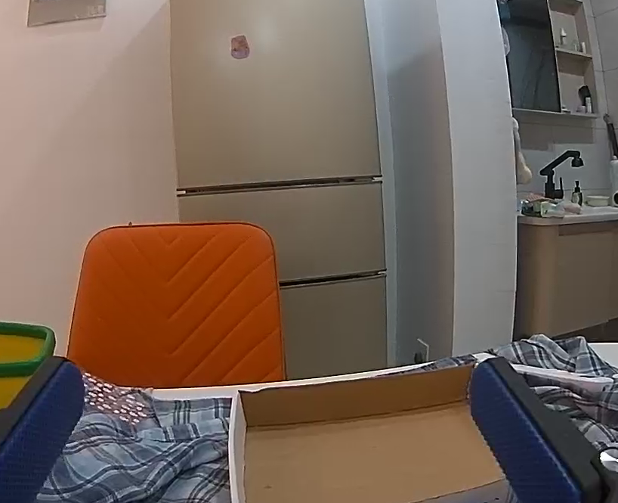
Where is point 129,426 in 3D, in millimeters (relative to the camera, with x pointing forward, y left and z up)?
(392, 165, -166)

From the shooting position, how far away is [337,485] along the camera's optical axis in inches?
12.79

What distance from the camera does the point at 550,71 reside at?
176.5 cm

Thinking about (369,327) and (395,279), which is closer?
(369,327)

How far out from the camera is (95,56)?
146.2 centimetres

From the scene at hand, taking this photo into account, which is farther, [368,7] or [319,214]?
[368,7]

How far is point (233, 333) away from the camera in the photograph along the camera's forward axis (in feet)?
2.26

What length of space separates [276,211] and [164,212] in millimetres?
626

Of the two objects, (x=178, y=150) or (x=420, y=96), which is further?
(x=420, y=96)

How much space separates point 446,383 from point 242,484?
0.755ft

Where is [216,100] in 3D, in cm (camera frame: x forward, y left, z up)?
(108.3, 22.5, 37.1)

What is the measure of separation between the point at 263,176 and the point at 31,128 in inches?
39.27

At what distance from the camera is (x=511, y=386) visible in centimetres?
9.5

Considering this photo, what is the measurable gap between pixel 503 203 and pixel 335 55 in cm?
68.9

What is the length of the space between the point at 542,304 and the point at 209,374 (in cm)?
122.4

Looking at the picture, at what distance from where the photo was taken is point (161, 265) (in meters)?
0.72

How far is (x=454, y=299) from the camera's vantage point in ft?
4.50

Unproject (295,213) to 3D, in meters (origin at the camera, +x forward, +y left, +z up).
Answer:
(1.156, 0.035, 0.094)

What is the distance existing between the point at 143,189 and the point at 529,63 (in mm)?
1686

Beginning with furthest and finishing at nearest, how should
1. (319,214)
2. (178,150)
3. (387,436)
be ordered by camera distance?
(319,214) > (178,150) > (387,436)

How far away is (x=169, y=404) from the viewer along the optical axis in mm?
452

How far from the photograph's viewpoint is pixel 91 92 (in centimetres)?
147.9

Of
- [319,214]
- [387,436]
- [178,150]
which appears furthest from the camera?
[319,214]
